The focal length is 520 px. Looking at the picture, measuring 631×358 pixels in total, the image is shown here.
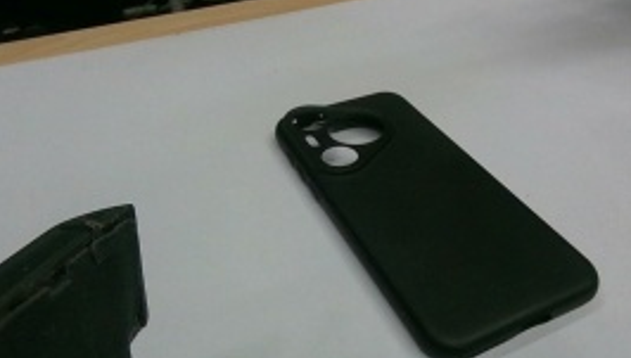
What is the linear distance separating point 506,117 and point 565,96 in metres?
0.048

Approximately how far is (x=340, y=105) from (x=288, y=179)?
0.196 ft

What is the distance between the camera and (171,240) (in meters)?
0.226

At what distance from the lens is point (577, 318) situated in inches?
7.19

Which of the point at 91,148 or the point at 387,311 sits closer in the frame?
the point at 387,311

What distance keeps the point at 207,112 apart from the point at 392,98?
0.108 metres

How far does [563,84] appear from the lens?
0.319 m

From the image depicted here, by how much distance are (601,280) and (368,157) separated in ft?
0.377

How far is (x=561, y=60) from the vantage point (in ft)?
1.128

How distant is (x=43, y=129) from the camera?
301 millimetres

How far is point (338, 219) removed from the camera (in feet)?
0.732

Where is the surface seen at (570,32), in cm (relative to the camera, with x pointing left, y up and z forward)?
(-19.1, 11.0, 37.9)

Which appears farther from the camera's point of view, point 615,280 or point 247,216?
point 247,216

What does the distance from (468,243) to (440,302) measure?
0.110ft

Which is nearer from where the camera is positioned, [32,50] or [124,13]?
[32,50]

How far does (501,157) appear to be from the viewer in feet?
0.860

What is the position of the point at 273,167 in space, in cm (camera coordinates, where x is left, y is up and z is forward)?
(2.1, 0.6, 26.5)

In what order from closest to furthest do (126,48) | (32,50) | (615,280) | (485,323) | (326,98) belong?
1. (485,323)
2. (615,280)
3. (326,98)
4. (126,48)
5. (32,50)

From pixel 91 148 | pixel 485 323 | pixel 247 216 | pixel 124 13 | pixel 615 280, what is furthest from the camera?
pixel 124 13

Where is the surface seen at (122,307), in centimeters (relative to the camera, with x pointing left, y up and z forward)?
(3.1, -2.1, 8.3)

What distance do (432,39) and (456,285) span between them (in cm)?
23.9

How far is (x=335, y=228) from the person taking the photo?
0.228 metres

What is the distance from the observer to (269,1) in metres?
0.501
